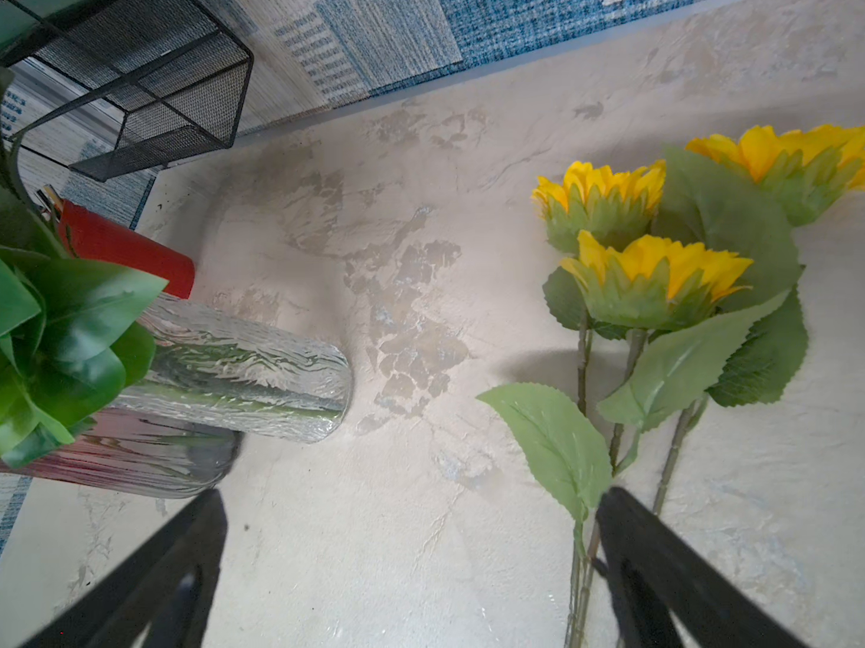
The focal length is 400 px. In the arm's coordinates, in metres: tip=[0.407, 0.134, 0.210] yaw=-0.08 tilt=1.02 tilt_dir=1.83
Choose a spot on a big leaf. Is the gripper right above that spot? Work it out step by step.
Big leaf: at (557, 437)
Where the gripper would land: (563, 512)
Offset right in the picture: about 0.008 m
Offset up in the picture: about 0.038 m
Picture right, in the arm's axes = (cos(yaw), sin(yaw)) = (cos(-0.08), sin(-0.08)) = (0.997, -0.080)
Picture up, in the arm's axes = (-sin(yaw), cos(yaw)) = (0.080, 0.997)
Move = offset right * picture right + offset up * picture up = 0.008 * (0.997, -0.080) + 0.038 * (0.080, 0.997) = (0.011, 0.037) m
Goal = tip + move = (0.407, 0.134) + (0.011, 0.037) = (0.418, 0.171) m
Distance to move = sqrt(0.011^2 + 0.037^2) = 0.039 m
Lined up (within 0.02 m)? 0.039 >= 0.02, so no
